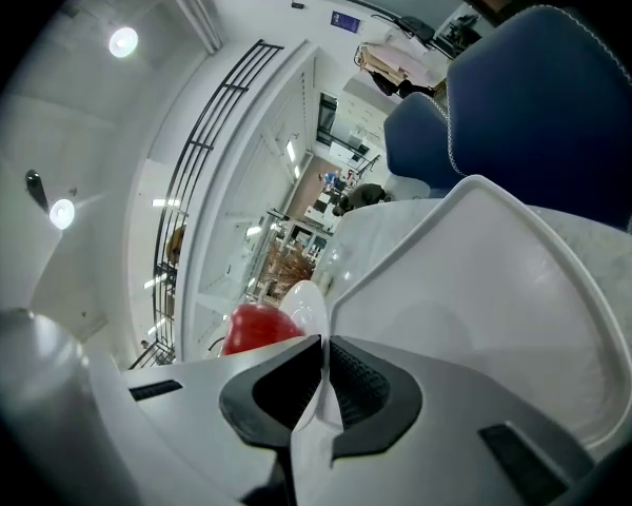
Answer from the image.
Prompt: Estimate how far from the lens the point at column 194, row 236 is.
1) 1261 mm
2) 2401 mm
Response: 2

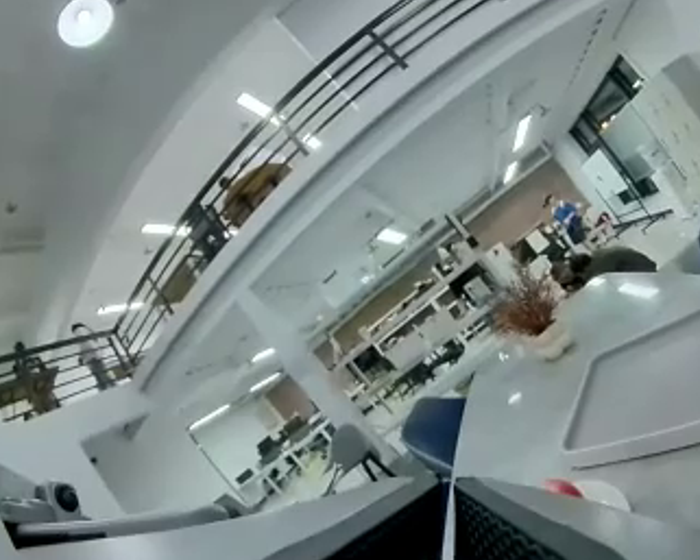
Prompt: Estimate how far from the lens the point at column 428, row 75 is.
1) 2619 mm
2) 859 mm
3) 1500 mm
4) 4571 mm
Response: 1

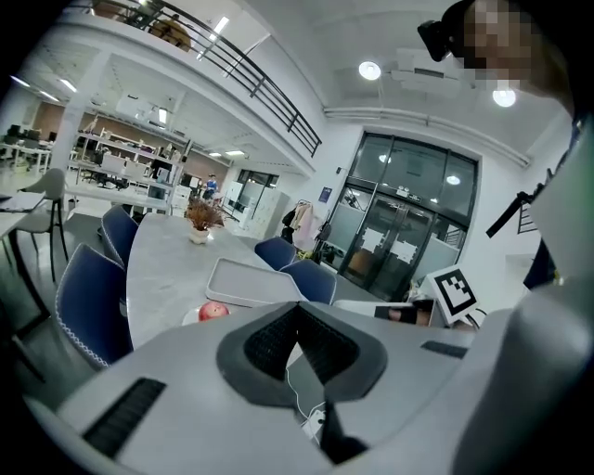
Prompt: Estimate how far from the lens the point at column 332, row 143 is.
1) 3913 mm
2) 7644 mm
Response: 1

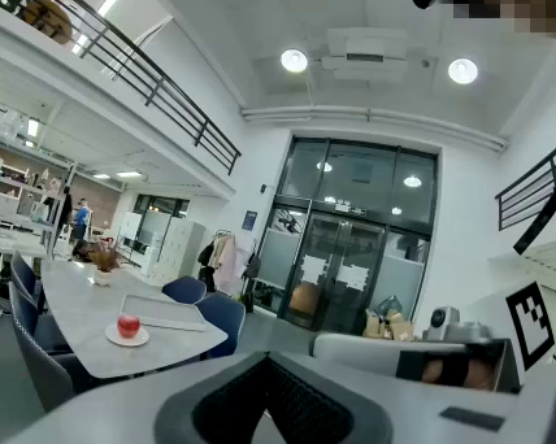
Prompt: Estimate how far from the lens the point at column 318, row 305 is.
1) 444 mm
2) 897 mm
3) 3663 mm
4) 1812 mm
Response: 3

